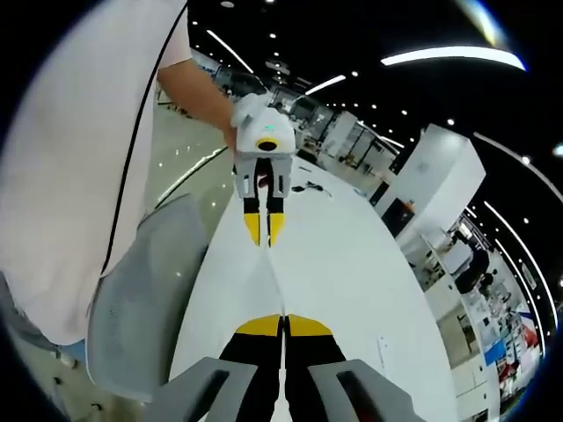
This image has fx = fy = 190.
extra camera distance pixel <420, 192> compared to pixel <230, 298>: 1.87 meters
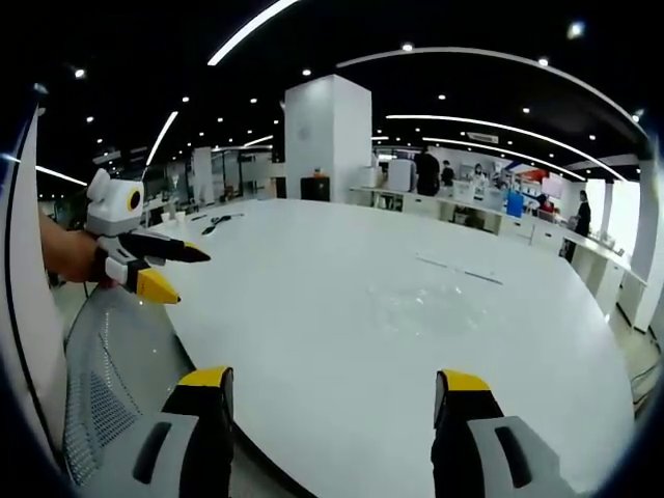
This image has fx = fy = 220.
extra camera distance pixel <393, 214> compared to pixel <349, 314>: 0.77 meters
